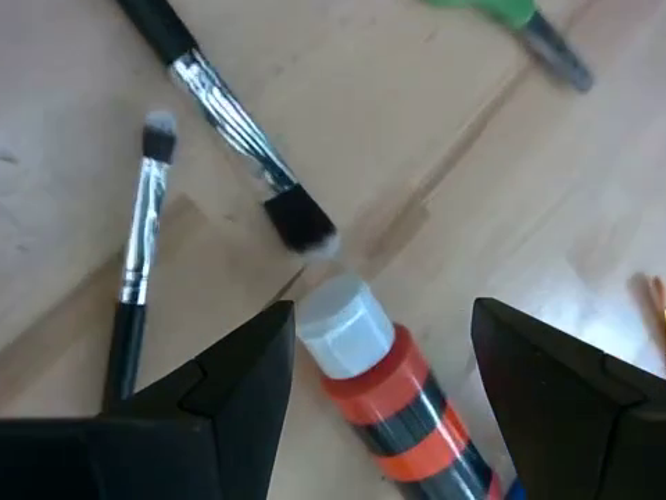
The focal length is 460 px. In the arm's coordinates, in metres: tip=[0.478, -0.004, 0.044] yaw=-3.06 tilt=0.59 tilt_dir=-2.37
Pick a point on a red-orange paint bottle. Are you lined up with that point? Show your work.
Red-orange paint bottle: pixel (368, 382)
Where the gripper would land: (351, 310)
Gap right in the image ~ 0.006 m
Gap up in the image ~ -0.022 m
Image right, in the arm's axes = (cos(yaw), sin(yaw)) = (cos(-3.06), sin(-3.06)) = (-0.997, -0.082)
Image up, in the arm's axes = (-sin(yaw), cos(yaw)) = (0.082, -0.997)
Move = gap right * image right + gap up * image up = 0.006 * (-0.997, -0.082) + (-0.022) * (0.082, -0.997) = (-0.008, 0.021) m
Goal = tip + move = (0.478, -0.004) + (-0.008, 0.021) = (0.470, 0.017) m
Length of the move = sqrt((-0.008)**2 + 0.021**2) = 0.022 m
Lined up (within 0.02 m)? 0.022 >= 0.02, so no
